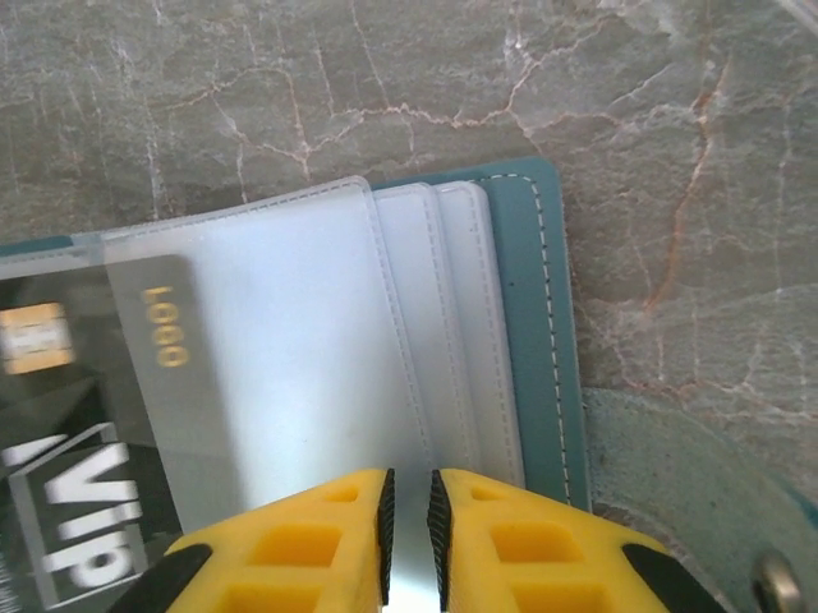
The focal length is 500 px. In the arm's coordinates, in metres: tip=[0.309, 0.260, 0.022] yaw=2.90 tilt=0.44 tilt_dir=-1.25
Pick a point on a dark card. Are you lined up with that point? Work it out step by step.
Dark card: at (77, 422)
Where the gripper would land: (416, 490)
Gap right in the image ≈ -0.059 m
Gap up in the image ≈ 0.013 m
Image right, in the arm's axes = (cos(yaw), sin(yaw)) = (cos(2.90), sin(2.90)) = (-0.971, 0.239)
Image up, in the arm's axes = (-sin(yaw), cos(yaw)) = (-0.239, -0.971)
Move = gap right × image right + gap up × image up = -0.059 × (-0.971, 0.239) + 0.013 × (-0.239, -0.971) = (0.054, -0.027) m
Goal = tip + move = (0.309, 0.260) + (0.054, -0.027) = (0.363, 0.233) m
Distance to move = √(0.054² + (-0.027)²) = 0.060 m
Lined up (within 0.02 m)? 0.060 ≥ 0.02, so no
